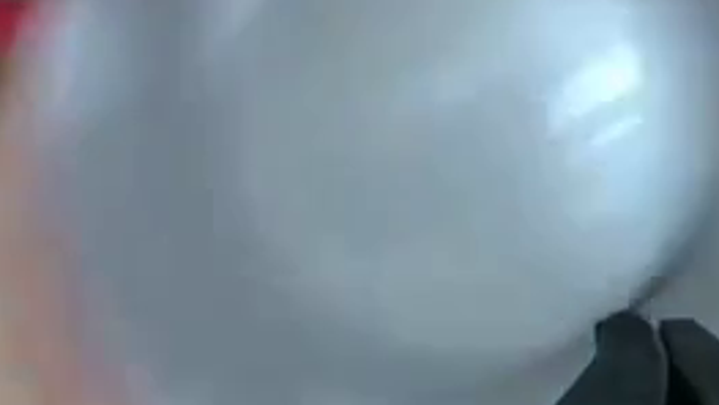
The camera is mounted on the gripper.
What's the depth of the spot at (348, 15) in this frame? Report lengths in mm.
It's roughly 241mm from the lens.

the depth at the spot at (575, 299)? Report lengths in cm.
Estimated at 22.5cm.

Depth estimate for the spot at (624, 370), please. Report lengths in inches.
I'd estimate 3.3in.

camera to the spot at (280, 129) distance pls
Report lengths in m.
The depth is 0.239m.

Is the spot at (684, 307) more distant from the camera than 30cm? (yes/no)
No

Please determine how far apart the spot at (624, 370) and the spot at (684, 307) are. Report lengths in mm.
I'd say 150mm.

